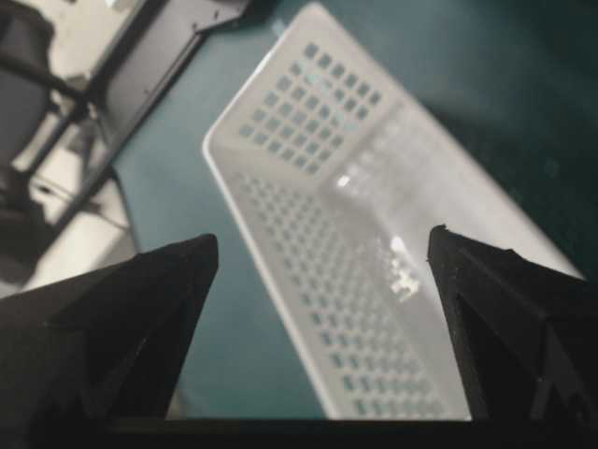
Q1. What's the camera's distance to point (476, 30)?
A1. 45.8 centimeters.

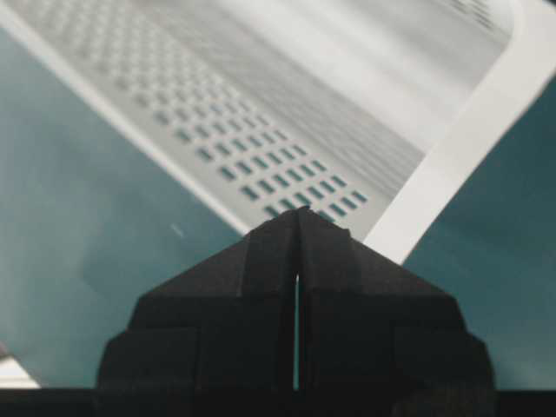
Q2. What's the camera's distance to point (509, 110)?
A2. 19.4 centimeters.

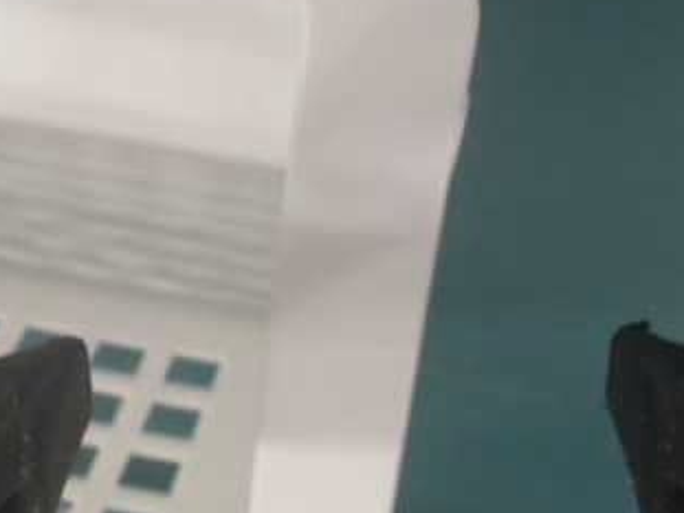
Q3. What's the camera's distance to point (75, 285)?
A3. 29.5 centimeters.

